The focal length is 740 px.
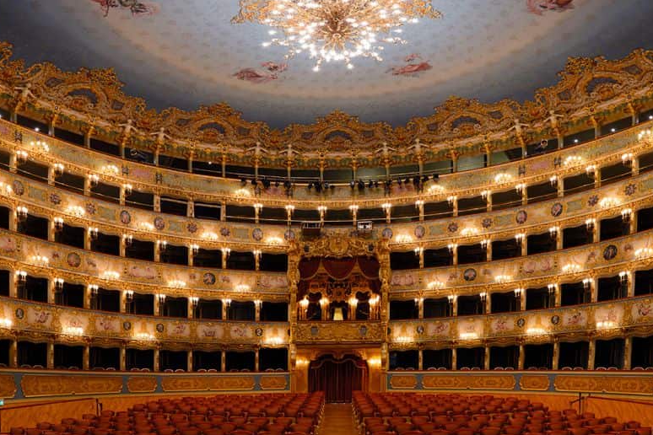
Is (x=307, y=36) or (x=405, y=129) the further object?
(x=405, y=129)

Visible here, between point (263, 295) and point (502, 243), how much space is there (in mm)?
10547

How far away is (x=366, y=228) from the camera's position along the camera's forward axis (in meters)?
33.1

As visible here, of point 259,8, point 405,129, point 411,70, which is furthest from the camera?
point 405,129

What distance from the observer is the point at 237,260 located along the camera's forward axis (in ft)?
110

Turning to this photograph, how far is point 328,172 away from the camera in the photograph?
35650 mm

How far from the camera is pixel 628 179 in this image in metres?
26.3

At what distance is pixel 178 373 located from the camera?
2870 cm

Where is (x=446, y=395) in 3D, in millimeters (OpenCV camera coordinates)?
(4072, 6036, 25155)

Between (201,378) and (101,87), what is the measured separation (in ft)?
39.3

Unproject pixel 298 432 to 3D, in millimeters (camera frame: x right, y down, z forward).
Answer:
(-445, 3396, 11825)

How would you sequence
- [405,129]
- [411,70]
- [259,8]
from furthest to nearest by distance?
1. [405,129]
2. [411,70]
3. [259,8]

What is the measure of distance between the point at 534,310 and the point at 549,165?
237 inches

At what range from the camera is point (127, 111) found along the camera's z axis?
1216 inches

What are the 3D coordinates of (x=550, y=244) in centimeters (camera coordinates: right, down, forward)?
(918, 112, 3023)

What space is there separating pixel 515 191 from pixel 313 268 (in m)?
9.29

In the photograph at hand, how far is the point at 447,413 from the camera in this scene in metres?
16.6

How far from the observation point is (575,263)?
2757 centimetres

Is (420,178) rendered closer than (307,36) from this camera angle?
No

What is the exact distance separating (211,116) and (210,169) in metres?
2.79

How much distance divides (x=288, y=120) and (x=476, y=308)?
11763 millimetres

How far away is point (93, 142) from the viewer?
102ft

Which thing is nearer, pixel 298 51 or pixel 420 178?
pixel 298 51
